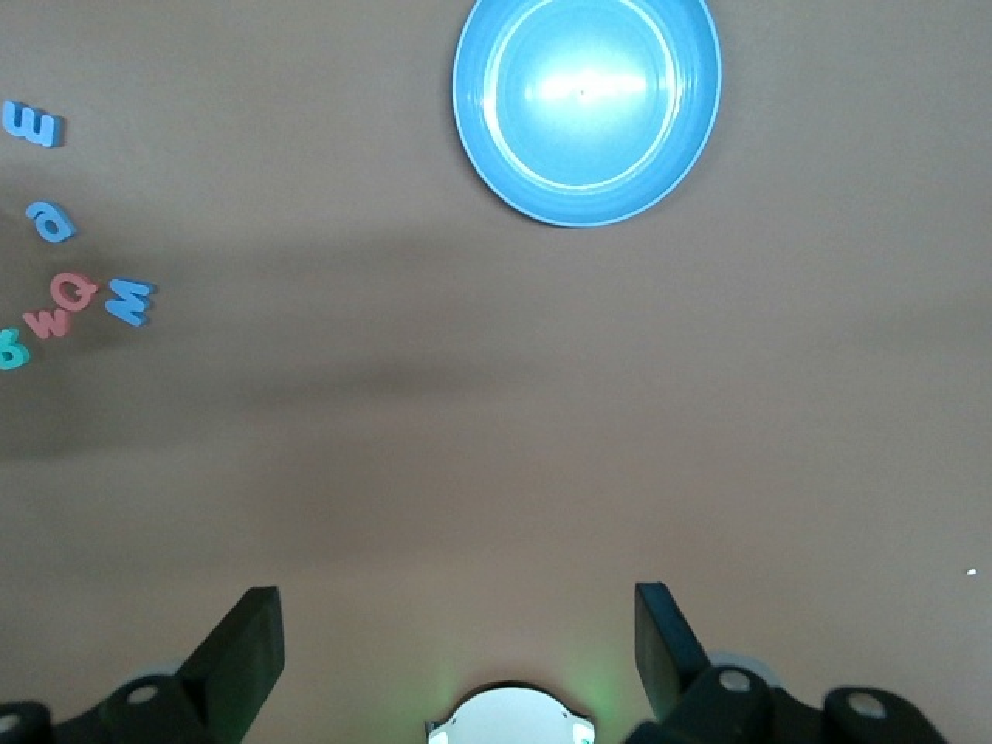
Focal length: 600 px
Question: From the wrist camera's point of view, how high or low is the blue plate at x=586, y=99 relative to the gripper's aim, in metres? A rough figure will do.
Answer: I'd say 0.23 m up.

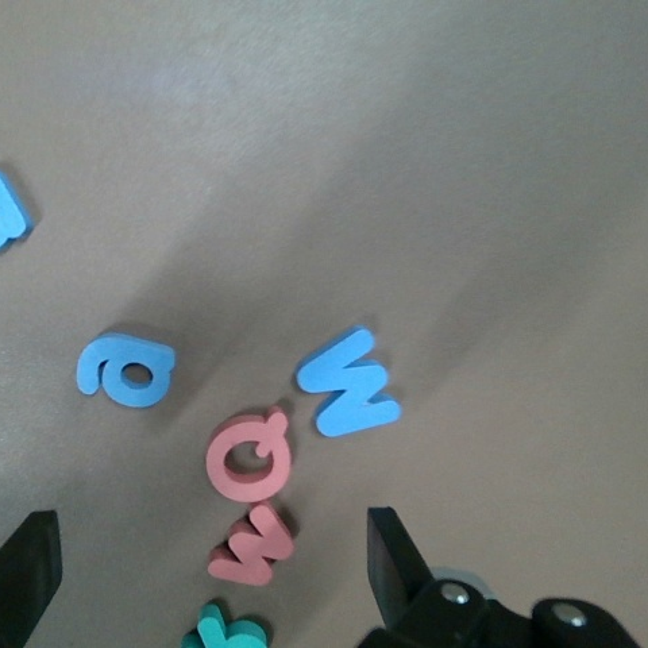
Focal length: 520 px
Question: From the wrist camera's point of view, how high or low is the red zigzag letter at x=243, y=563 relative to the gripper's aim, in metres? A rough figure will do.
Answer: I'd say 0.04 m down.

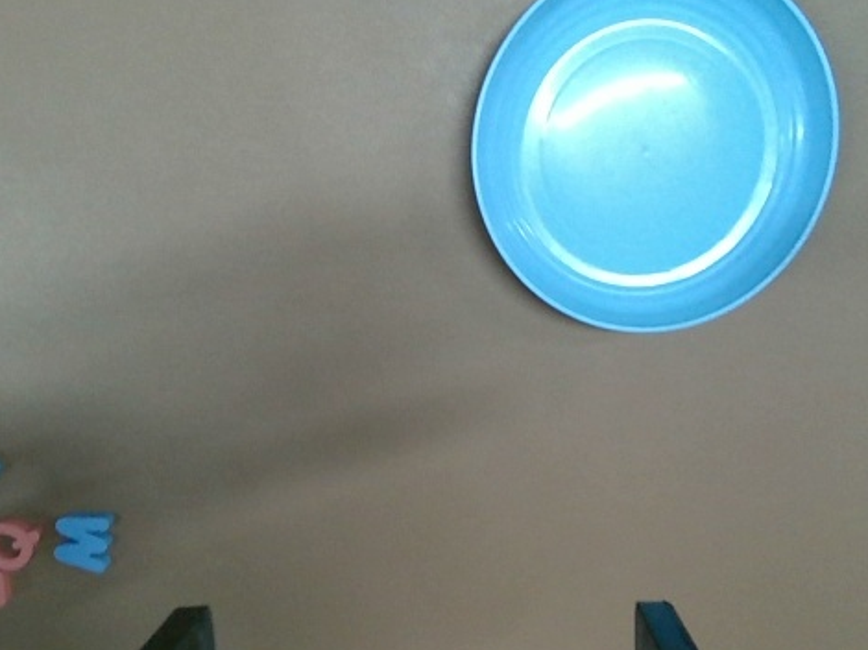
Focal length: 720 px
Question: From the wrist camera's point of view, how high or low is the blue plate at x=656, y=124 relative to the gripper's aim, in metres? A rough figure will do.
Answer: I'd say 0.16 m up.

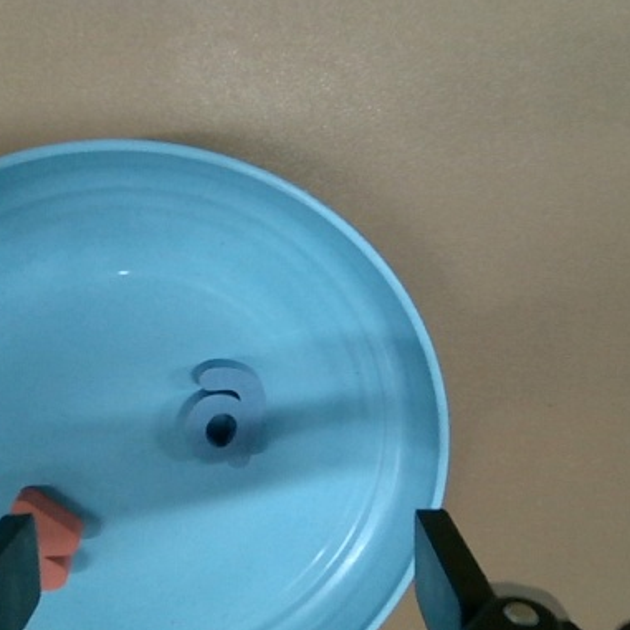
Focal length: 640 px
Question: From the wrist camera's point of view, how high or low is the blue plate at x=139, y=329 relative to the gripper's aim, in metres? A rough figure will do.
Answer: I'd say 0.04 m up.

